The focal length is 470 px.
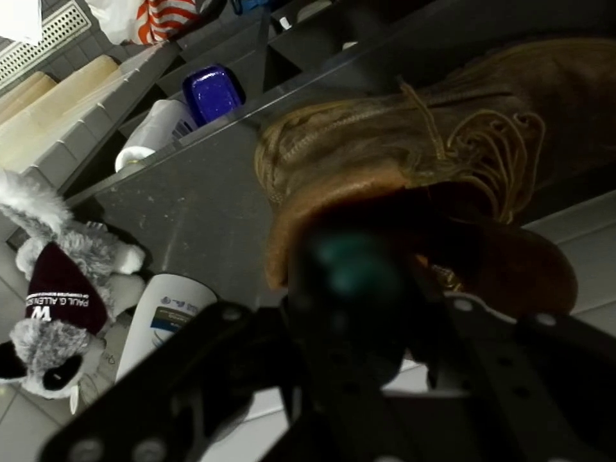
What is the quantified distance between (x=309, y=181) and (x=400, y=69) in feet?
0.558

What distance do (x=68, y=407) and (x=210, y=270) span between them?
0.584 ft

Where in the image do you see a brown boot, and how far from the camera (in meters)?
(360, 137), 0.260 meters

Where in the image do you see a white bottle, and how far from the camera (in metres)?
(169,313), 0.410 metres

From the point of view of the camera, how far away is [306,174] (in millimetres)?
251

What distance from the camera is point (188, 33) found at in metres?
1.158

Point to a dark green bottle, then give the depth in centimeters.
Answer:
[357, 267], 14.9 centimeters

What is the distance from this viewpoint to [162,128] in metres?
0.555

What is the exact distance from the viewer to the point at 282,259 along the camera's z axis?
23.3 centimetres

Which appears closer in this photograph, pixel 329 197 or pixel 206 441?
pixel 206 441

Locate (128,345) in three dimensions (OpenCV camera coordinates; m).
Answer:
(-0.148, 0.095, 0.379)

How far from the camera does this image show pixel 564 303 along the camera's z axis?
0.722ft

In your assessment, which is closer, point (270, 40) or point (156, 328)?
point (156, 328)

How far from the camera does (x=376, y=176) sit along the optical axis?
20.4cm

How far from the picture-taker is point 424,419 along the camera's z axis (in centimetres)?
9.0

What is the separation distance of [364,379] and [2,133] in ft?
2.583

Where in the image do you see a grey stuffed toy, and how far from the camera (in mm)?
(94, 256), 381 mm

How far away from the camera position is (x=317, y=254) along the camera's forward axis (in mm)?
157

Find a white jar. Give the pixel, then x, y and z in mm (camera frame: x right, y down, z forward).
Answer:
(160,128), at (-178, -123, 552)

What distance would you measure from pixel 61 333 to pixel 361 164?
0.282 m

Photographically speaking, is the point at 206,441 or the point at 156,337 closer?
the point at 206,441

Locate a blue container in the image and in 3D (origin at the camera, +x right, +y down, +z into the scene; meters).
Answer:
(212, 94), at (-0.132, -0.189, 0.642)

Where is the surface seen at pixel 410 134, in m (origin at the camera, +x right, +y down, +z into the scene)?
(0.050, -0.048, 0.238)
